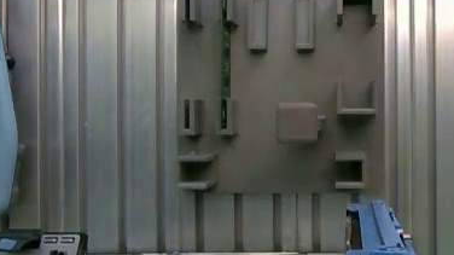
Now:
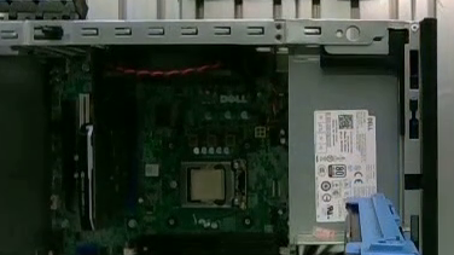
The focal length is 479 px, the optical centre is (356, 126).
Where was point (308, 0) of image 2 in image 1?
[308, 197]
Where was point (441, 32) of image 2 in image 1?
[440, 227]
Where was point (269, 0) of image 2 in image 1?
[269, 197]
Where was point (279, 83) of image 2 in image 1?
out of view
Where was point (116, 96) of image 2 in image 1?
out of view
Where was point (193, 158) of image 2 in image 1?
out of view
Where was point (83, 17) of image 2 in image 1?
out of view
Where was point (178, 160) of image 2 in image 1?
out of view
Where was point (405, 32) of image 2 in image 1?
out of view
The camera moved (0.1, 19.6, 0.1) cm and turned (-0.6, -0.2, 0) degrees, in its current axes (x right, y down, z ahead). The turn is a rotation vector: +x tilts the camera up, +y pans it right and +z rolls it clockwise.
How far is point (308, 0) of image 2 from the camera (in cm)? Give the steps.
Match in image 1: (308, 197)
Lens distortion: small
Without the rotation = (308, 197) rotated by (0.6, 0.2, 0) degrees = (310, 192)
Parallax in y = 192 - 0 = 192 px
Pixels from centre = 192 - 126 = 66 px
Depth = (focal length * move down - pixels from centre * move ahead) / parallax = (479 * 19.6 - 66 * 0.1) / 192 = (9388.4 - 6.6) / 192 = 9381.8 / 192 = 48.9 cm
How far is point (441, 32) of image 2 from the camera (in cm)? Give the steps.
Match in image 1: (440, 227)
Lens distortion: small
Without the rotation = (440, 227) rotated by (0.6, 0.2, 0) degrees = (442, 222)
Parallax in y = 222 - 32 = 190 px
Pixels from centre = 222 - 126 = 96 px
Depth = (focal length * move down - pixels from centre * move ahead) / parallax = (479 * 19.6 - 96 * 0.1) / 190 = (9388.4 - 9.6) / 190 = 9378.8 / 190 = 49.4 cm
